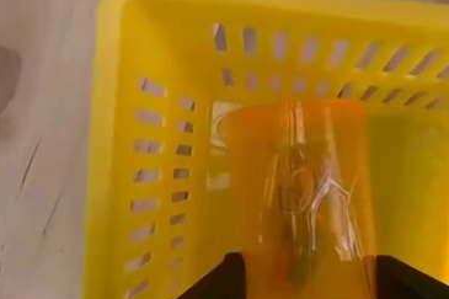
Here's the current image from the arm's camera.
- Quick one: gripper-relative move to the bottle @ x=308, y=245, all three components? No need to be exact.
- Left: 0.00 m, up: 0.01 m and back: 0.00 m
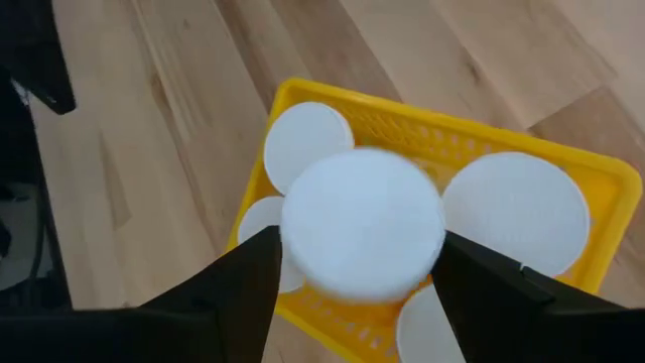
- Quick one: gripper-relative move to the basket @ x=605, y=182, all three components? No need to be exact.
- Right: 0.08 m, up: 0.02 m and forward: 0.01 m
